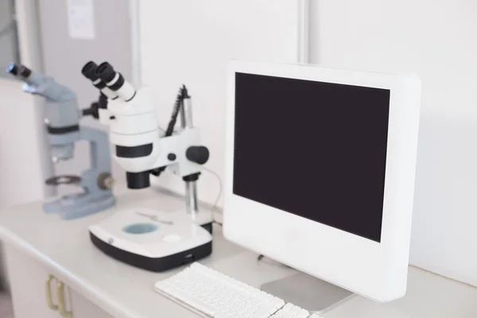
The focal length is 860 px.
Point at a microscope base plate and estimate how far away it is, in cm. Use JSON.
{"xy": [153, 238], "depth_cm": 177.5}
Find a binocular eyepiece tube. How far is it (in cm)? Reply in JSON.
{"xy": [109, 79], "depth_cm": 170.9}
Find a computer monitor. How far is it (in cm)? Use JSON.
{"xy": [323, 171], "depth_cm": 153.8}
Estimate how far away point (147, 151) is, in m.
1.816
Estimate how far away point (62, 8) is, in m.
2.610
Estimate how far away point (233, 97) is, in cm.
166.0
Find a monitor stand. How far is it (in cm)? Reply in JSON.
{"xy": [308, 292], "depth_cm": 163.6}
